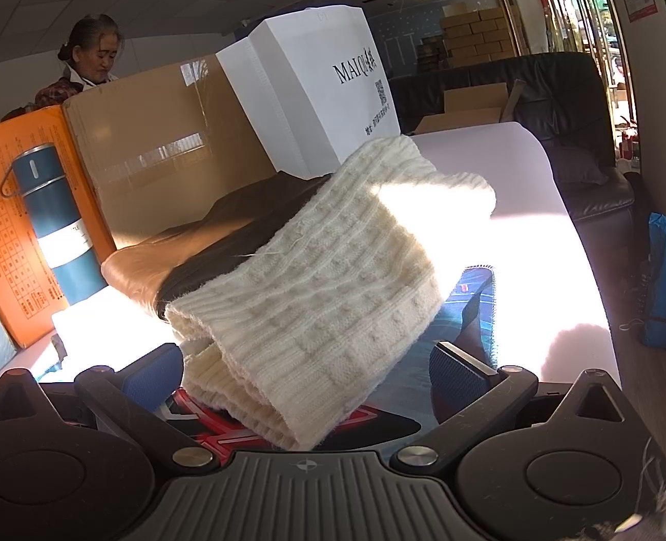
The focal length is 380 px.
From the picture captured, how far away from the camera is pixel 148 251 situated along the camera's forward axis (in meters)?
0.368

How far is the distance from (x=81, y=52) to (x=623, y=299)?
181.8cm

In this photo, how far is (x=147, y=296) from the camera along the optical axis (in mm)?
264

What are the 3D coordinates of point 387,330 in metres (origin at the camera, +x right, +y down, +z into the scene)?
(0.026, 0.028, 0.180)

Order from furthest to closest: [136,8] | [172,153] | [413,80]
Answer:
[136,8], [413,80], [172,153]

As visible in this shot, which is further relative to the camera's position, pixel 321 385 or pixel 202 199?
pixel 202 199

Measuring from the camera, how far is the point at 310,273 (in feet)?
0.722

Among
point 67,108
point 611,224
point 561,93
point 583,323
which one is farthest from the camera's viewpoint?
point 561,93

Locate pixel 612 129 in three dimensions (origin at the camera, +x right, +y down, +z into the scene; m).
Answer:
(1.143, -0.542, 1.158)

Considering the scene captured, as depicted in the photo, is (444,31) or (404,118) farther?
(444,31)

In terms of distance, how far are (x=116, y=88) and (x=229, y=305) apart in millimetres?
415

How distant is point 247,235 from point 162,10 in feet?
14.734

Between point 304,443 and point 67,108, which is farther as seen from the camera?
point 67,108

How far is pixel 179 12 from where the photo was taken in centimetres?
349.0

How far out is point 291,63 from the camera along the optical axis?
406 millimetres

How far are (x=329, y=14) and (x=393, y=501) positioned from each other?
0.569m

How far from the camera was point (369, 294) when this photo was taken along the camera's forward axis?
194 mm

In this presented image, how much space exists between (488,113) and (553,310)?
49.27 inches

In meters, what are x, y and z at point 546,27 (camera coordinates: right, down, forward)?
(2.629, -2.824, 3.337)

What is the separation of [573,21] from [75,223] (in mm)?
4301

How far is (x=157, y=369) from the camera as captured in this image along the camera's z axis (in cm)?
10.0

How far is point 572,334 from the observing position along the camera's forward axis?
19.0 cm

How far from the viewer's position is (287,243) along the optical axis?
0.797ft
